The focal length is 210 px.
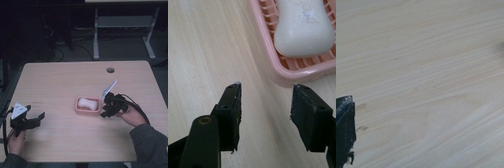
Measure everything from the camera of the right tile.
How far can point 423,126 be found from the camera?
0.632ft

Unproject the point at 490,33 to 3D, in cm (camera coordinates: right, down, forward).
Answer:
(10.4, -7.4, 31.1)

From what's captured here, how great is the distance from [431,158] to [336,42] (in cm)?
20.9

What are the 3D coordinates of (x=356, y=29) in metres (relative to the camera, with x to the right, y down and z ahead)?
(-0.095, -0.081, 0.316)

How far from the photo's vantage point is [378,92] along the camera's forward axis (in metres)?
0.224

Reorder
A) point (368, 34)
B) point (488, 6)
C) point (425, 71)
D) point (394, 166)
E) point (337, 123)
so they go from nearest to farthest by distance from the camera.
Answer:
point (337, 123) < point (394, 166) < point (425, 71) < point (368, 34) < point (488, 6)

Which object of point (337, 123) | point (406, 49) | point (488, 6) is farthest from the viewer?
point (488, 6)

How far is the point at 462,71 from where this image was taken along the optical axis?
9.79 inches

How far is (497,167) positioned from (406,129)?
0.270 feet

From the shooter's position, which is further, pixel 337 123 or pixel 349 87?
pixel 349 87

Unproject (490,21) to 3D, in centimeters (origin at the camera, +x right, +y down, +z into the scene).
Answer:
(11.1, -9.7, 33.5)

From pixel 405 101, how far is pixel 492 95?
93 millimetres

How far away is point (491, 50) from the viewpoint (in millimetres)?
280

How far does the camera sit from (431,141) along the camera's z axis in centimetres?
18.2

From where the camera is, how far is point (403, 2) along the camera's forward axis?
15.09 inches

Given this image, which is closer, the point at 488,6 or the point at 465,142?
the point at 465,142

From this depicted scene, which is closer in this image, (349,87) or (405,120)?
(405,120)

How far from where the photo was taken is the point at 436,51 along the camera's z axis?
0.277m

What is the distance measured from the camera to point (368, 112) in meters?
0.204

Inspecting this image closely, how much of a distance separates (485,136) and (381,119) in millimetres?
96

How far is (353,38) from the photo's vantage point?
29.9cm

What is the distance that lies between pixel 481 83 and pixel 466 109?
0.043 metres

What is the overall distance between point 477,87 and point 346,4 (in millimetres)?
282
